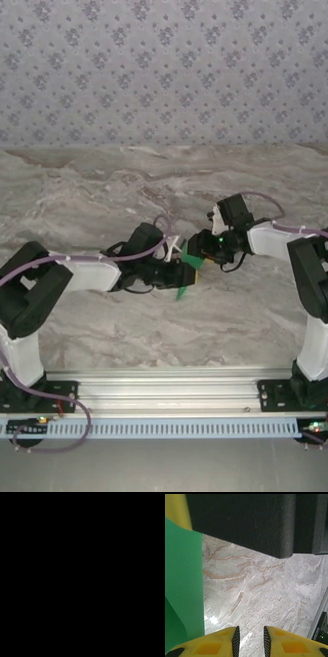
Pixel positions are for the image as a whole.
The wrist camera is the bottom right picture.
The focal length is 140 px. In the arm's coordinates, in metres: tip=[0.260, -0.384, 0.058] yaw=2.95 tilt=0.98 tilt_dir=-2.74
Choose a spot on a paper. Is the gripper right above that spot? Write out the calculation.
Paper: at (168, 584)
Spot straight below the gripper: (211, 622)
Gap right in the image ≈ -0.037 m
Gap up in the image ≈ 0.033 m
Image right, in the arm's axes = (cos(yaw), sin(yaw)) = (cos(2.95), sin(2.95)) = (-0.982, 0.190)
Image up, in the arm's axes = (-sin(yaw), cos(yaw)) = (-0.190, -0.982)
Move = gap right × image right + gap up × image up = -0.037 × (-0.982, 0.190) + 0.033 × (-0.190, -0.982) = (0.030, -0.039) m
New position = tip + move = (0.260, -0.384) + (0.030, -0.039) = (0.290, -0.423) m
Distance to move = √(0.030² + (-0.039)²) = 0.049 m
Lined up (within 0.02 m)? 0.049 ≥ 0.02, so no
